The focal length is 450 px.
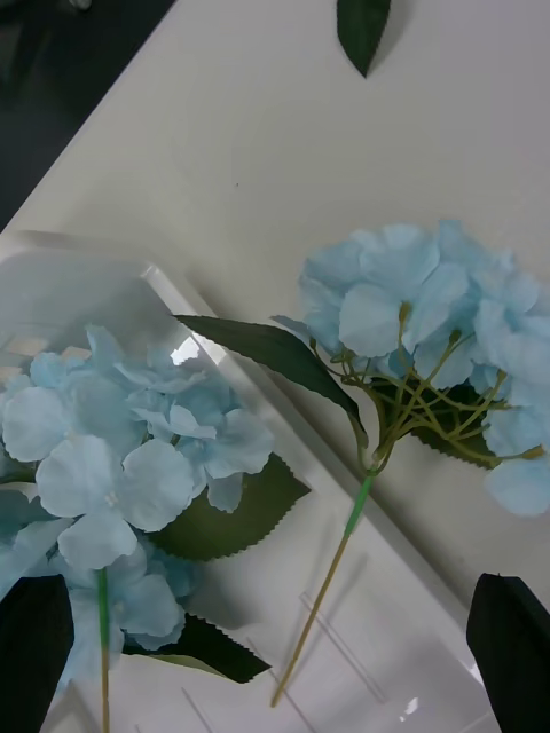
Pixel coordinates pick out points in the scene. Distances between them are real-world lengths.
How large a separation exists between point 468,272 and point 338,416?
0.13m

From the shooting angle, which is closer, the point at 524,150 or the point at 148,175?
the point at 524,150

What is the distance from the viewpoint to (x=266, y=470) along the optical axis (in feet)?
0.89

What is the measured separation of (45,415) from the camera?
0.675 ft

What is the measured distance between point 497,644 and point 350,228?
24.6 centimetres

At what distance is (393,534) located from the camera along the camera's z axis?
24.0cm

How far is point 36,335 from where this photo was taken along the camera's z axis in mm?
265

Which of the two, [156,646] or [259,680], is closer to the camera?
[156,646]

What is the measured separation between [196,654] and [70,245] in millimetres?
237

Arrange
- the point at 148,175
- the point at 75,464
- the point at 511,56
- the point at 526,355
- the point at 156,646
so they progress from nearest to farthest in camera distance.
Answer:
the point at 526,355 < the point at 75,464 < the point at 156,646 < the point at 511,56 < the point at 148,175

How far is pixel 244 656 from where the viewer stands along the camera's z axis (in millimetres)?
261

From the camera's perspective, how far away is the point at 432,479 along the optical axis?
0.27 meters

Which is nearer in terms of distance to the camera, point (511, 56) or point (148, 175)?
point (511, 56)

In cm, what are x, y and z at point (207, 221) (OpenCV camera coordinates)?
(-4.6, -10.3, 32.0)

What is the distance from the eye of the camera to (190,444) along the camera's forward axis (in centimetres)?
22.0

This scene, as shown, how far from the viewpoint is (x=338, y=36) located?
0.29 meters

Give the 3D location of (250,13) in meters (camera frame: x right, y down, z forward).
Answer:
(-0.016, -0.254, 0.318)

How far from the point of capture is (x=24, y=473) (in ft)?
0.72

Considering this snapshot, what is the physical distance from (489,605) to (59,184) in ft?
1.31

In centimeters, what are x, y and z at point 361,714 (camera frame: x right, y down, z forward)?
(5.2, 20.5, 26.1)

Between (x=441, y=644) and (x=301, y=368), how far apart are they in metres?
0.18

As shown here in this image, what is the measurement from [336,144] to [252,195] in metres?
0.06

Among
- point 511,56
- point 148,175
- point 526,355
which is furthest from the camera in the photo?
point 148,175
